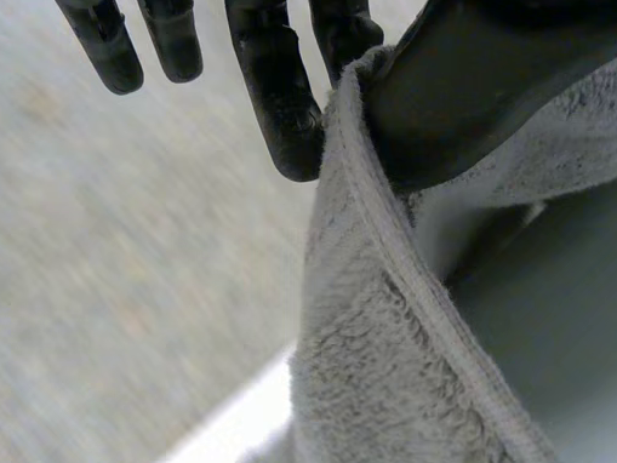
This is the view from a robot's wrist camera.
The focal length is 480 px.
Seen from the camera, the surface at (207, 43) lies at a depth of 0.58 metres.
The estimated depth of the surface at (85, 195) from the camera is 0.53 metres.
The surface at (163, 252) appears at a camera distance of 0.56 metres.
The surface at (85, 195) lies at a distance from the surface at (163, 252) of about 0.11 metres.
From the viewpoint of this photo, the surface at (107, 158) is 0.54 metres away.
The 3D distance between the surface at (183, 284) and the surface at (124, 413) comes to 0.15 metres.
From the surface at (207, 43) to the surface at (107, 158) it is 0.19 metres.
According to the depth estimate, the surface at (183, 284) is 0.57 metres from the camera.
